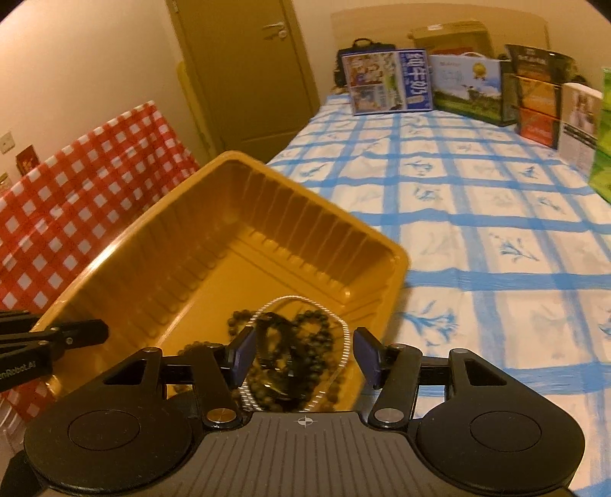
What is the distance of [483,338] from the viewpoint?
0.210m

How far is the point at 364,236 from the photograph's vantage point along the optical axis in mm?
262

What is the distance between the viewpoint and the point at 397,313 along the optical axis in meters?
0.257

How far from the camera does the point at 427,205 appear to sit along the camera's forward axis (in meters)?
0.377

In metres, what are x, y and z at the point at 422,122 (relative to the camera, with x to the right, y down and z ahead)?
(0.341, -0.408, 0.699)

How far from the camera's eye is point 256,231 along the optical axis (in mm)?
304

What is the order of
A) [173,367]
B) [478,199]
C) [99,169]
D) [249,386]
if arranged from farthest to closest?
1. [99,169]
2. [478,199]
3. [249,386]
4. [173,367]

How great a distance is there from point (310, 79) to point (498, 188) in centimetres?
162.6

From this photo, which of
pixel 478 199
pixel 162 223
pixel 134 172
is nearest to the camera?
pixel 162 223

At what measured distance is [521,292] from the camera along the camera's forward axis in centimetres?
22.9

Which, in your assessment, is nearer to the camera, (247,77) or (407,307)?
(407,307)

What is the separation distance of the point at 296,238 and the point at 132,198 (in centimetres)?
57.7

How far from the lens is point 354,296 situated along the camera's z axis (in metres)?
0.278

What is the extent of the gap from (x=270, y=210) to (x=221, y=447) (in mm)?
257

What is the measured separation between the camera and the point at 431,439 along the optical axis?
4.6cm

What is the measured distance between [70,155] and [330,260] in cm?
65.2

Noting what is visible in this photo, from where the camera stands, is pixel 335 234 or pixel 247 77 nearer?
pixel 335 234

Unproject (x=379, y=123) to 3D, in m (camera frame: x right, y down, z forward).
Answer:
(0.220, -0.411, 0.743)

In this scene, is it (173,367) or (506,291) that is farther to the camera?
(506,291)

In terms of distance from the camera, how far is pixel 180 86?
1703mm

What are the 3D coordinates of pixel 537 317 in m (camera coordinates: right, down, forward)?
(0.225, 0.052, 0.203)

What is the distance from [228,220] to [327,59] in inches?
67.10

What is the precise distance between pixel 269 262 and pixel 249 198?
6.9cm
